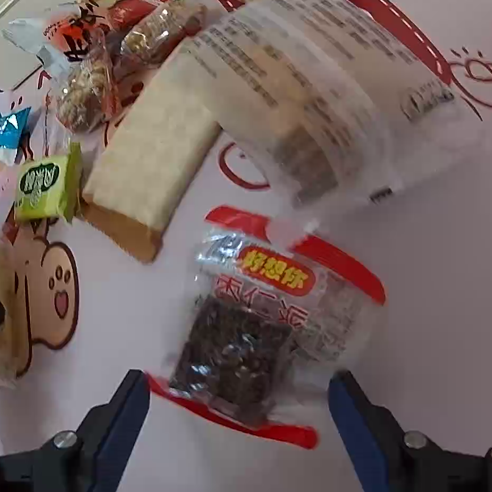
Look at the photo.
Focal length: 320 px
(1) If a cover slid in from the right edge of the image, would the tan wafer pack at (152, 164) be hidden after or before the dark square bar at (237, 344)?
Solution: After
(2) Suppose the image is a map with north at the top. Is the dark square bar at (237, 344) north of the tan wafer pack at (152, 164)?
Solution: No
(3) To narrow the gap between the dark square bar at (237, 344) and the tan wafer pack at (152, 164) by nudging only the tan wafer pack at (152, 164), which side of the tan wafer pack at (152, 164) do you touch, right or left, in the camera's view?
Solution: Left
(4) After turning the picture upside down, would the dark square bar at (237, 344) end up nearer the top edge than the tan wafer pack at (152, 164)?
Solution: Yes
